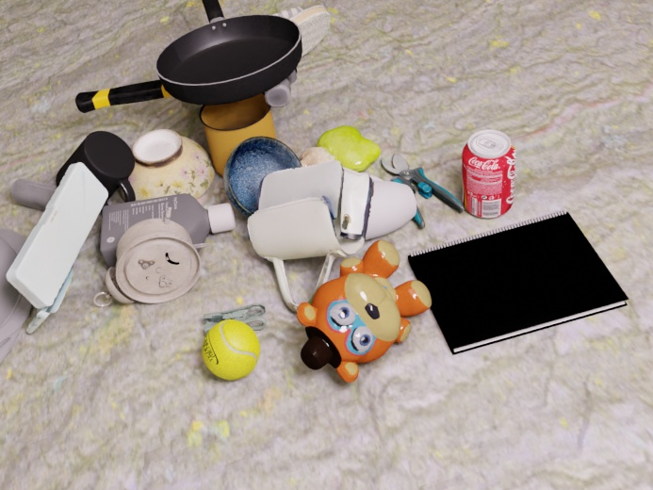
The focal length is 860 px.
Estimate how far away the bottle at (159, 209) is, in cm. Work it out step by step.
Endpoints: (98, 241), (232, 208)
True span: about 18.3 cm
Span in pixels = sqrt((232 - 98)^2 + (241 - 208)^2) = 138 px
Depth = focal length * true span / span in pixels = 860 * 18.3 / 138 = 114.0 cm
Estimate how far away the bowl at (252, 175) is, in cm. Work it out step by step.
Endpoints: (285, 144), (229, 201)
True span: about 10.7 cm
Span in pixels = sqrt((285 - 229)^2 + (201 - 144)^2) = 80 px
Depth = focal length * true span / span in pixels = 860 * 10.7 / 80 = 115.0 cm
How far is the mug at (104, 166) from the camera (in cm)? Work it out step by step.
Endpoints: (59, 169), (133, 169)
True span: about 10.3 cm
Span in pixels = 133 - 59 = 74 px
Depth = focal length * true span / span in pixels = 860 * 10.3 / 74 = 119.7 cm
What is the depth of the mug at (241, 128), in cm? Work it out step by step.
Endpoints: (206, 105), (222, 175)
True span: about 10.1 cm
Span in pixels = sqrt((222 - 206)^2 + (175 - 105)^2) = 72 px
Depth = focal length * true span / span in pixels = 860 * 10.1 / 72 = 120.6 cm
